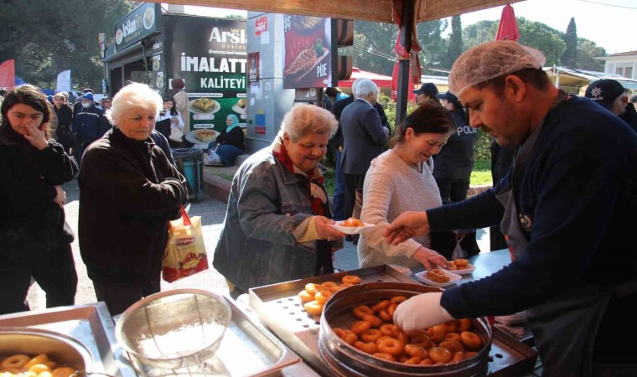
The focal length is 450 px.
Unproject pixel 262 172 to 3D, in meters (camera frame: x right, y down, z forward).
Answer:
(-0.29, -0.08, 2.30)

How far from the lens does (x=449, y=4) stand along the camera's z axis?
3.46 metres

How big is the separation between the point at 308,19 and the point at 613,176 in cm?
814

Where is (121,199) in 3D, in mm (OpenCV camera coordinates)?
(-1090, 62, 2486)

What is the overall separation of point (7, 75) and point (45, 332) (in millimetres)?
15247

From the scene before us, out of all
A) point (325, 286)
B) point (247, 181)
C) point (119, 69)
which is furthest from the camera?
point (119, 69)

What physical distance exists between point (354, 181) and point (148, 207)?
4.00 meters

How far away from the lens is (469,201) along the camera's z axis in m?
1.99

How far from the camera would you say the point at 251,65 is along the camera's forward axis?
11242 millimetres

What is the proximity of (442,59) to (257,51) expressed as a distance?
54.7m

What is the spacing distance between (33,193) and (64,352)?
1.72 m

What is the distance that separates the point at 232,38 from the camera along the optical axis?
1316 centimetres

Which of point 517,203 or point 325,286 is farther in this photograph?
point 325,286

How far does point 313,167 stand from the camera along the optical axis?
2.48 metres

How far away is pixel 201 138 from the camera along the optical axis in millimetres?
12703

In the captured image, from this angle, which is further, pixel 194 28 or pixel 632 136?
pixel 194 28

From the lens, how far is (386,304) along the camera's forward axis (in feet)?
5.56

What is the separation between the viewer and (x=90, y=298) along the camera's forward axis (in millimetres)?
4383

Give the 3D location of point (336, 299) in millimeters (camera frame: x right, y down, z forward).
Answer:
(65, 401, 1624)

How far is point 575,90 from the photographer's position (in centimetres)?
2150

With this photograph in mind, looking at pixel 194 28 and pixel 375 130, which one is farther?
pixel 194 28

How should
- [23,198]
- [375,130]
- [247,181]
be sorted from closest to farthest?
1. [247,181]
2. [23,198]
3. [375,130]

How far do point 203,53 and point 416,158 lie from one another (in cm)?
1152
